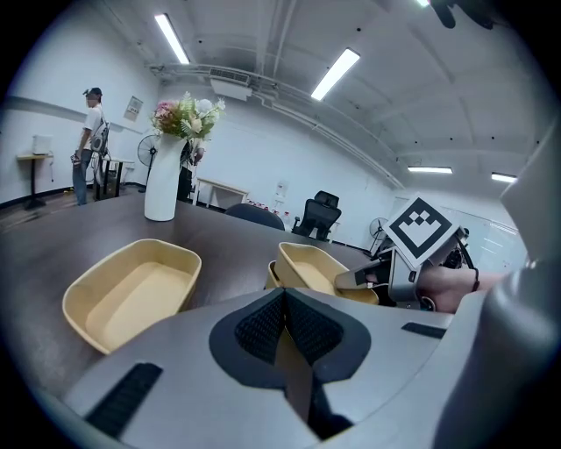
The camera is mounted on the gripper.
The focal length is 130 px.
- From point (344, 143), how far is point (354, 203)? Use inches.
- 69 in or so.
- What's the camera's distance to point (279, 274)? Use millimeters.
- Depth: 190 mm.
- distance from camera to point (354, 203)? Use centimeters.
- Roughly 367 cm.
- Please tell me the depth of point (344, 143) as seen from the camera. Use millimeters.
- It's roughly 2778 mm from the lens.
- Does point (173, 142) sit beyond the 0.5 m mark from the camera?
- No.
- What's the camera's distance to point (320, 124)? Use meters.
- It's roughly 2.44 m from the lens.
